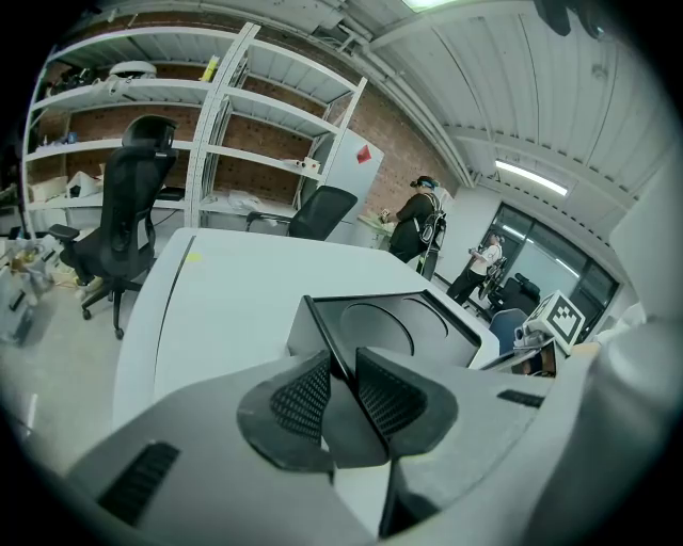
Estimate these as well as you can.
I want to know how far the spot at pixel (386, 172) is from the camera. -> Around 240.4 centimeters.
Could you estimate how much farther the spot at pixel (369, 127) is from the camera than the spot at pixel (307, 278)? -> Around 148.8 centimeters.
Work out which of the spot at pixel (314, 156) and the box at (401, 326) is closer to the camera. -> The box at (401, 326).
